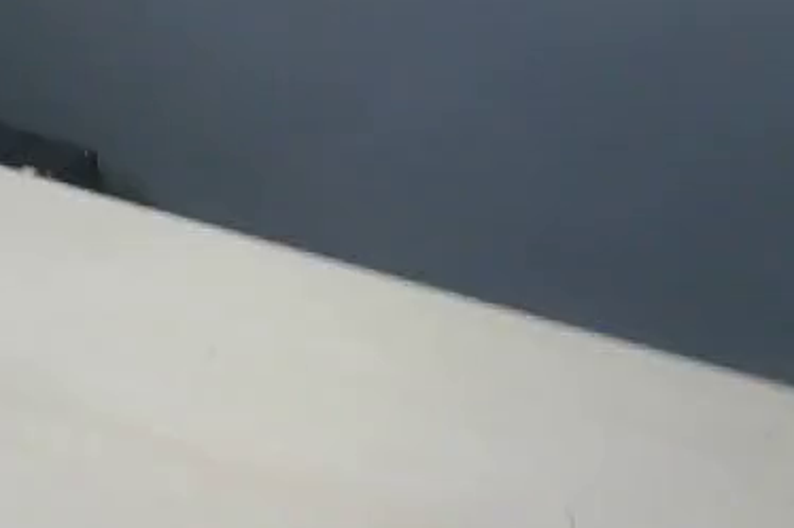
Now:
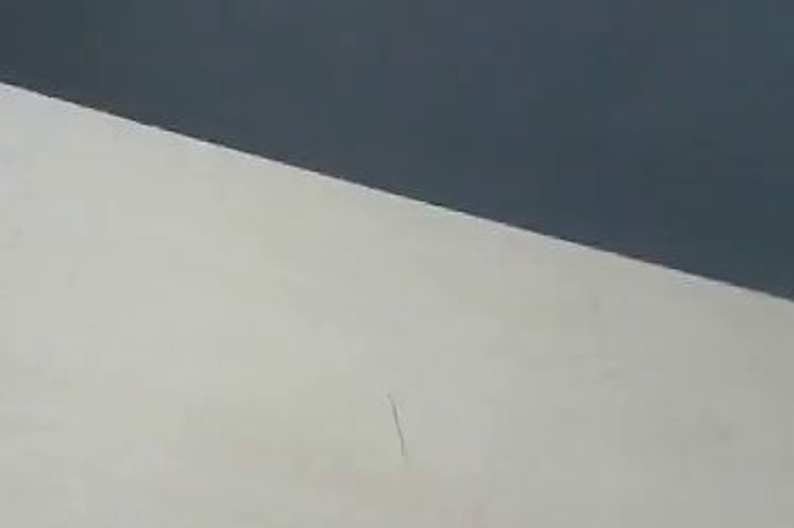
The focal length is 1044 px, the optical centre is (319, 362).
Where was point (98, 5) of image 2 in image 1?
[269, 157]
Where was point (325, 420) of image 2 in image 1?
[503, 524]
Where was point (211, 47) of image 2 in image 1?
[371, 193]
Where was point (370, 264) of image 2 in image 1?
[539, 383]
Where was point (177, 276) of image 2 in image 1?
[361, 390]
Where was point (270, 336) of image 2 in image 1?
[448, 445]
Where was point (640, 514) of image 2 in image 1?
out of view
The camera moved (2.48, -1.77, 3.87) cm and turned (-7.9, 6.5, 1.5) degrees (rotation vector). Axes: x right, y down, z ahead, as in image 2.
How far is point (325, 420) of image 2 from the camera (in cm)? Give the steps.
Match in image 1: (503, 524)
Lens distortion: small
With the camera's turn undone = (503, 524) rotated by (7.9, -6.5, -1.5) degrees = (383, 374)
Disparity in x = 383 − 325 = 58 px
Pixels from centre = 383 − 319 = 64 px
Depth = (focal length × move right − pixels from centre × move ahead) / disparity = (1044 × 2.48 − 64 × 3.87) / 58 = (2589.12 − 247.68) / 58 = 2341.44 / 58 = 40.4 cm
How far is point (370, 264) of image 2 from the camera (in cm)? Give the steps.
Match in image 1: (539, 383)
Lens distortion: small
With the camera's turn undone = (539, 383) rotated by (7.9, -6.5, -1.5) degrees = (417, 235)
Disparity in x = 417 − 370 = 47 px
Pixels from centre = 417 − 319 = 98 px
Depth = (focal length × move right − pixels from centre × move ahead) / disparity = (1044 × 2.48 − 98 × 3.87) / 47 = (2589.12 − 379.26) / 47 = 2209.86 / 47 = 47.0 cm
